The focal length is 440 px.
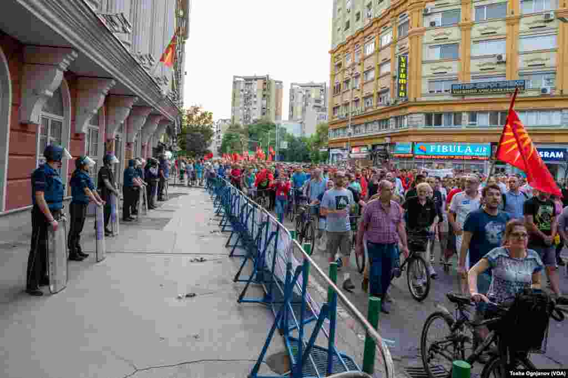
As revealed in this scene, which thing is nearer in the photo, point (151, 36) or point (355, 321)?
point (355, 321)

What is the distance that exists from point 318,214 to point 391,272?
484 centimetres

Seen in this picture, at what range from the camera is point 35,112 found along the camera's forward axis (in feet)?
29.4

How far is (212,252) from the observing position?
9.22 meters

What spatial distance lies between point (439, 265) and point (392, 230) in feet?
13.3

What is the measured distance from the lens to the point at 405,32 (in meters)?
44.2

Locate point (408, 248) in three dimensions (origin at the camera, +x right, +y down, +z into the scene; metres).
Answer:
(2.02, 0.96, 7.21)

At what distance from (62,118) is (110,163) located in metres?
3.09

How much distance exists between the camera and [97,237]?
7.73 metres

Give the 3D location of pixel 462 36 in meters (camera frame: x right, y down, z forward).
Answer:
(15.95, -13.60, 39.66)

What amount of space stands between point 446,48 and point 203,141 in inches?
965

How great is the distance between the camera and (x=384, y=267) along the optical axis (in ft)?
20.2

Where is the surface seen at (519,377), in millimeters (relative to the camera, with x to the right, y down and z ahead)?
(1607, 1284, 3035)

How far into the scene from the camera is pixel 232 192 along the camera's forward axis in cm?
1230

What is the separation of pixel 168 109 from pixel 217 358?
2068 cm

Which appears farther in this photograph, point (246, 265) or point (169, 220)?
point (169, 220)

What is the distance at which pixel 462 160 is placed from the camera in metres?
39.1

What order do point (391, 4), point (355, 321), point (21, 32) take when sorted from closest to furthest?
point (355, 321), point (21, 32), point (391, 4)

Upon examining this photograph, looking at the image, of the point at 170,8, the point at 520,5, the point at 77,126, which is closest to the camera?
the point at 77,126

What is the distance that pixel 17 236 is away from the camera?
8.91m

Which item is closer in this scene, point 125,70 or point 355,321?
point 355,321

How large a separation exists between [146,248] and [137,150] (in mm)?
14852

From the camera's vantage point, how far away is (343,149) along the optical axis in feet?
192
